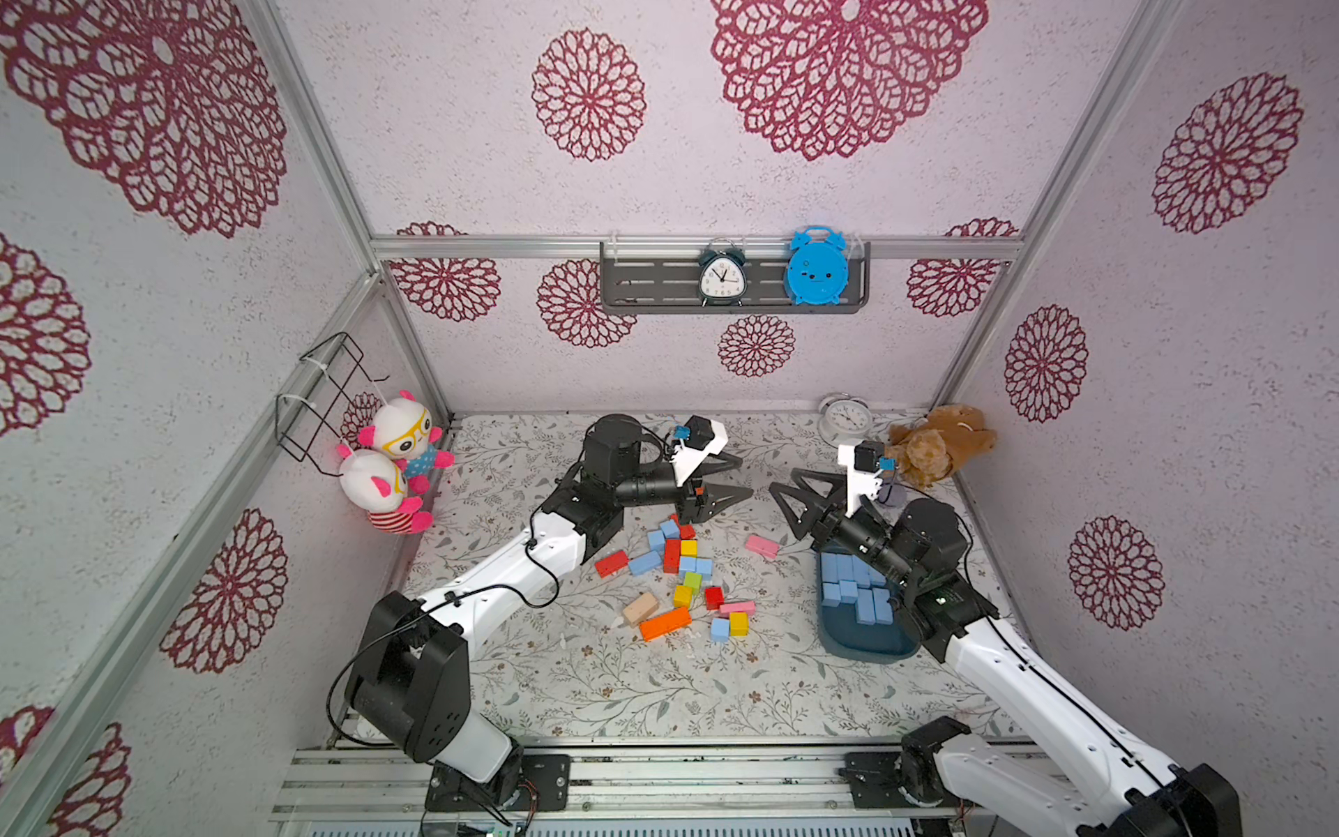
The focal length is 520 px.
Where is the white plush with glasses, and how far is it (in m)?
(403, 428), 0.953 m
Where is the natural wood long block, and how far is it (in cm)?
(641, 609), 90.6 cm
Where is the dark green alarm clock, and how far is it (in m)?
(722, 278), 0.920 m
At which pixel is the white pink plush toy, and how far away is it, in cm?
(375, 483), 84.1 cm
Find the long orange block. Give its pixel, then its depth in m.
(661, 626), 0.907 m
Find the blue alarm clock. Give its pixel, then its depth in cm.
(816, 273), 91.7 cm
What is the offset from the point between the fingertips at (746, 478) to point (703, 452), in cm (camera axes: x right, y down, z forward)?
-6.5, -3.5, -8.6
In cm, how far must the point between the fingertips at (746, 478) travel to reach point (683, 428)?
14.8
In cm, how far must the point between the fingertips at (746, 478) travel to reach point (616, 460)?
20.1
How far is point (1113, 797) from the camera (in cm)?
41.5
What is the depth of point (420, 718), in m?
0.430
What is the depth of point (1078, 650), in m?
0.861
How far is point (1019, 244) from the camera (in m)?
0.944
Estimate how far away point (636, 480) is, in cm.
65.8
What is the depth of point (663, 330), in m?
1.119
